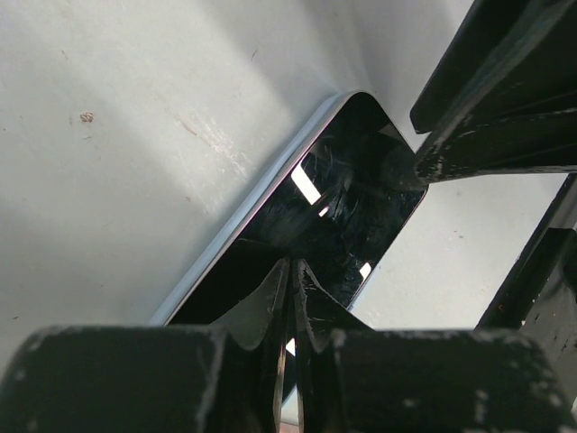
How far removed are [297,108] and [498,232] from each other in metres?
0.178

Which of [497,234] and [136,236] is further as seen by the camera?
[497,234]

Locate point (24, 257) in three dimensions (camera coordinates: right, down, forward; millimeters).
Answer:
(-92, 13, 121)

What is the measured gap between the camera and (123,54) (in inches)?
5.16

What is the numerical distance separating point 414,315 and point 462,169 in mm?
105

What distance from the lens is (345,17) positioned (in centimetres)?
17.7

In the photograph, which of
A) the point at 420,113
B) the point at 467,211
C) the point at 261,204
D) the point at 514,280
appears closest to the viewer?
the point at 261,204

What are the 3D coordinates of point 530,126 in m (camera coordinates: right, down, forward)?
(0.086, -0.033, 0.126)

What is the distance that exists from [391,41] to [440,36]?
0.041 metres

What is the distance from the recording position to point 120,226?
135 mm

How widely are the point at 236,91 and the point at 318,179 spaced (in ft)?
0.175

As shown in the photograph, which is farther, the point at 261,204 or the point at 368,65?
the point at 368,65

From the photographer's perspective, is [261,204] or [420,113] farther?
[420,113]

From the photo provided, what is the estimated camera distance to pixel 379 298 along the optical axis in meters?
0.200

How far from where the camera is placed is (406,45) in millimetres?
197

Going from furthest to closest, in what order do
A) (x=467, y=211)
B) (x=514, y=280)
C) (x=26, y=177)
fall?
(x=514, y=280) > (x=467, y=211) > (x=26, y=177)

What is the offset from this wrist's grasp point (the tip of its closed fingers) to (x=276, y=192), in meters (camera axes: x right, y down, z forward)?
(-0.005, -0.029, 0.004)

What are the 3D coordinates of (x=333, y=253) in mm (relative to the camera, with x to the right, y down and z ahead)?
(20, 16, 171)

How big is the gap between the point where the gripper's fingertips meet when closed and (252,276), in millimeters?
17

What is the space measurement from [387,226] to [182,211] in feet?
0.340

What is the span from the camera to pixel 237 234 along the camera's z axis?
0.148 m

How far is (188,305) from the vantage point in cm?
13.9

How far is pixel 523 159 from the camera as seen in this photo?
135 millimetres

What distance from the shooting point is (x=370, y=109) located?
17.0 cm

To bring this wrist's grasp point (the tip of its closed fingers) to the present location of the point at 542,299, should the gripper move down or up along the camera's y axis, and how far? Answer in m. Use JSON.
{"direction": "down", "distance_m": 0.046}

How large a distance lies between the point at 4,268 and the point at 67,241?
0.79 inches

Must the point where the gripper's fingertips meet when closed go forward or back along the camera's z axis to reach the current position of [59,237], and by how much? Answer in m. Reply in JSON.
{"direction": "back", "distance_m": 0.024}
